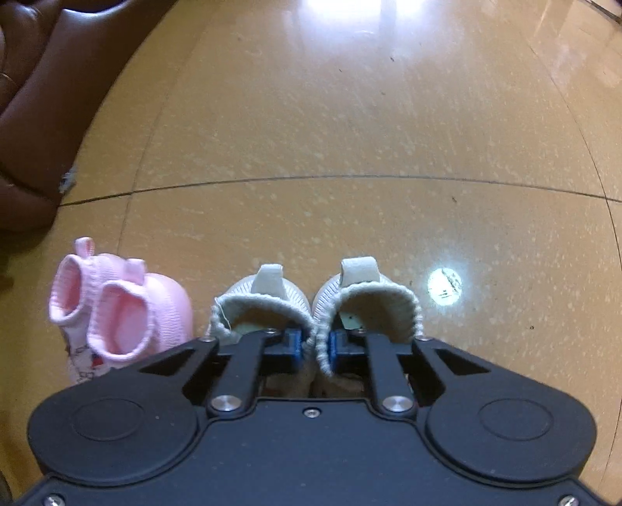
Prompt: Let me know the depth of the surface at column 390, row 357.
Response: About 3.0 inches from the camera.

Prompt: How far off is the surface at column 494, row 387 from whoever took this picture?
Response: Approximately 2.2 inches.

Prompt: Which object has the greater depth, the surface at column 215, row 440 or the surface at column 355, row 348?
Response: The surface at column 355, row 348 sits farther back.

Prompt: Compute the depth of the surface at column 495, row 470 in camera coordinates.
Response: Approximately 1.3 inches.

